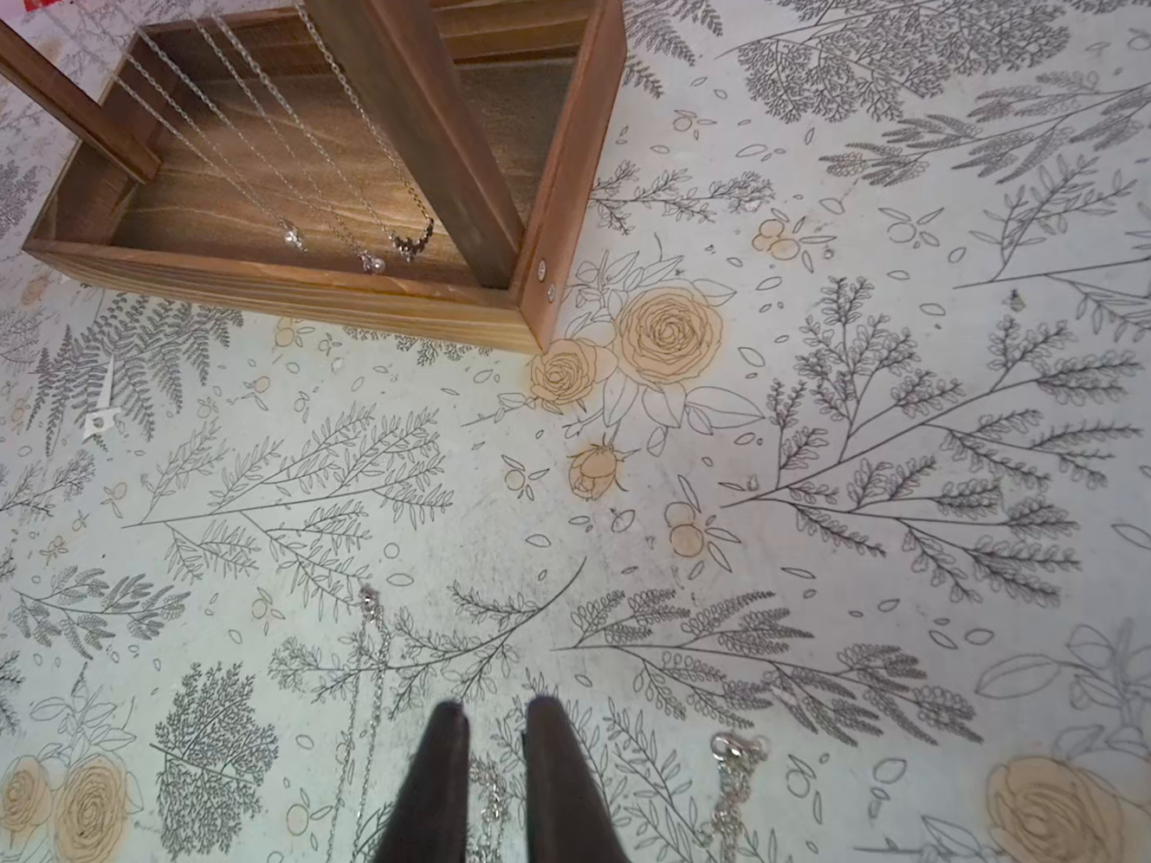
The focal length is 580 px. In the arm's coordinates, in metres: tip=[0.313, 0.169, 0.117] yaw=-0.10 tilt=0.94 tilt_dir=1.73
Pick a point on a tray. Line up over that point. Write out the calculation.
Tray: pixel (281, 291)
Going straight down, the gripper lands at: (594, 722)
Gap right in the picture ≈ -0.116 m
Gap up in the picture ≈ 0.150 m
Picture right, in the arm's axes = (cos(yaw), sin(yaw)) = (cos(-0.10), sin(-0.10)) = (0.995, -0.100)
Picture up, in the arm's axes = (-sin(yaw), cos(yaw)) = (0.100, 0.995)
Move = gap right × picture right + gap up × picture up = -0.116 × (0.995, -0.100) + 0.150 × (0.100, 0.995) = (-0.100, 0.161) m
Goal = tip + move = (0.313, 0.169) + (-0.100, 0.161) = (0.213, 0.330) m
Length of the move = √((-0.100)² + 0.161²) = 0.190 m
Already lined up (within 0.02 m)? 0.190 ≥ 0.02, so no
